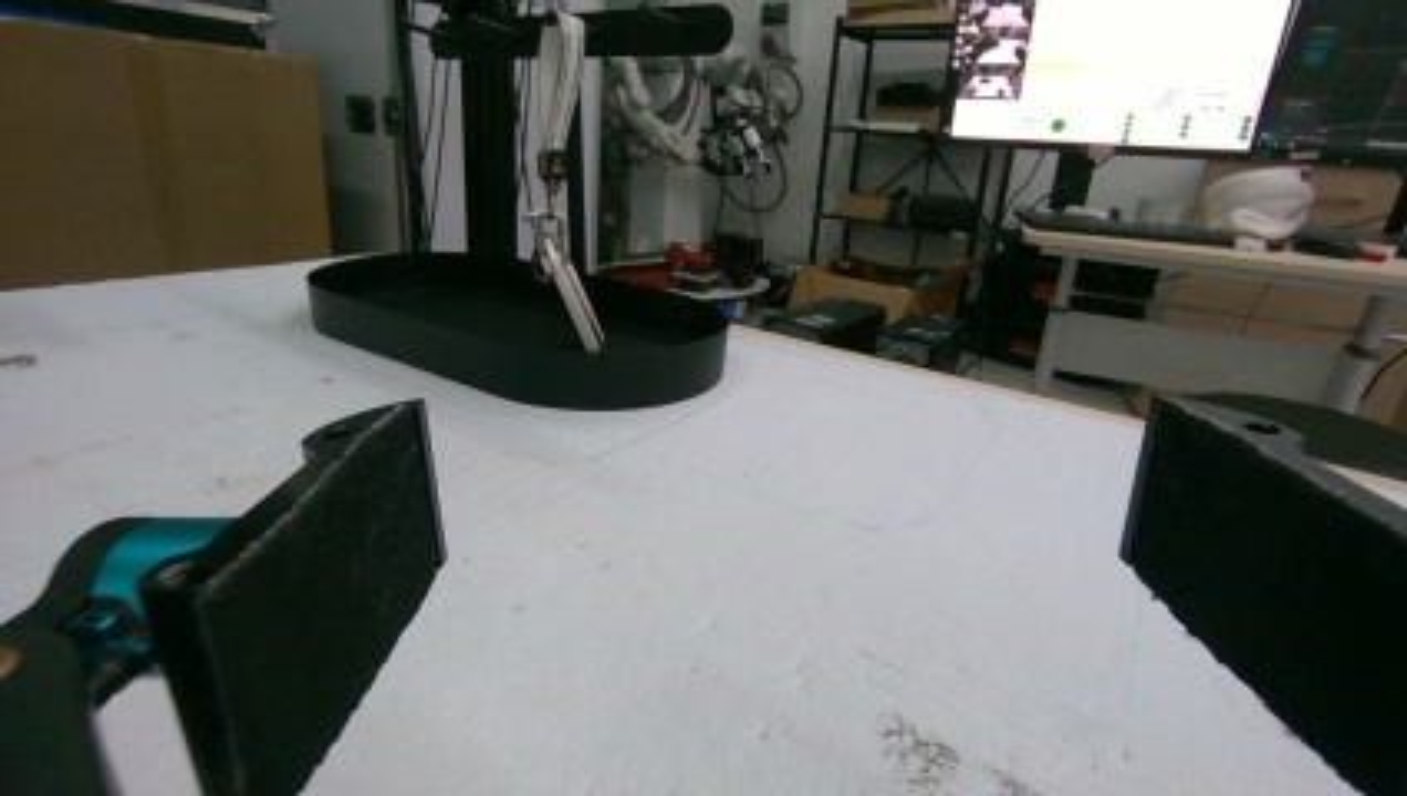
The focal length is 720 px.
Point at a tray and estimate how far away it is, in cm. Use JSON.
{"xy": [509, 353], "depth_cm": 35.2}
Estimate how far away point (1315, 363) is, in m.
1.496
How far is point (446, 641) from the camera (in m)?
0.194
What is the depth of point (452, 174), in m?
1.564
